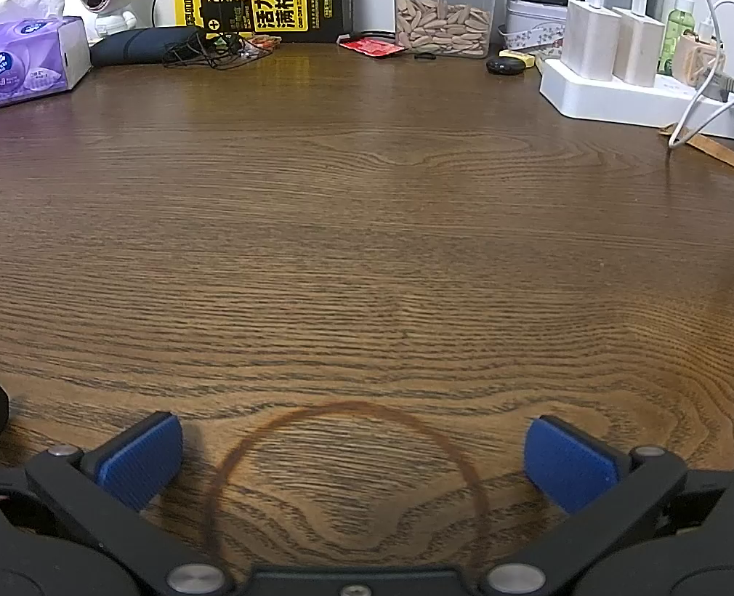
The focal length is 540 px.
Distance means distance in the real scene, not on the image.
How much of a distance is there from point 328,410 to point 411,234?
103mm

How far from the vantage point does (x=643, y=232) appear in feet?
0.80

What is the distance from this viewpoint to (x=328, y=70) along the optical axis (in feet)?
1.48

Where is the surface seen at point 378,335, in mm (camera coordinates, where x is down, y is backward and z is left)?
(13, -185, -4)

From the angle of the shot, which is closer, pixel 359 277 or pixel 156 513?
pixel 156 513

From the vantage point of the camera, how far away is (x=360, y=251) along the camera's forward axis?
22.6 cm

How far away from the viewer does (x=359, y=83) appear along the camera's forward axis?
0.42 metres

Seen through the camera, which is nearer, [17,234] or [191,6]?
[17,234]

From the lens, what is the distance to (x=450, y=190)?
0.883ft

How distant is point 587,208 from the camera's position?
259 mm

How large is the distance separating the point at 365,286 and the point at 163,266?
0.09 m

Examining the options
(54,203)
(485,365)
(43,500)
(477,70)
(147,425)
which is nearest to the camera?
(43,500)

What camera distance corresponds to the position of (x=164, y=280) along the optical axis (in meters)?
0.21

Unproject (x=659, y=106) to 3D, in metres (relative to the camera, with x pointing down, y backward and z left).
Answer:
(-0.148, -0.357, -0.226)

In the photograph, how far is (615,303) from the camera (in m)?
0.20

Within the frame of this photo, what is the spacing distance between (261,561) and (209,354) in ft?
0.25

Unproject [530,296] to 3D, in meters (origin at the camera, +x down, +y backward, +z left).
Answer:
(-0.001, -0.202, -0.063)

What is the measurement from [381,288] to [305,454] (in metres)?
0.08

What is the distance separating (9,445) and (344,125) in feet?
0.90

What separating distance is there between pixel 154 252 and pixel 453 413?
0.481 feet

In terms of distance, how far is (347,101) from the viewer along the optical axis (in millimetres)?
380

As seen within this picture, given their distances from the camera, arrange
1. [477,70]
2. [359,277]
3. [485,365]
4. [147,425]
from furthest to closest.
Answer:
[477,70] → [359,277] → [485,365] → [147,425]
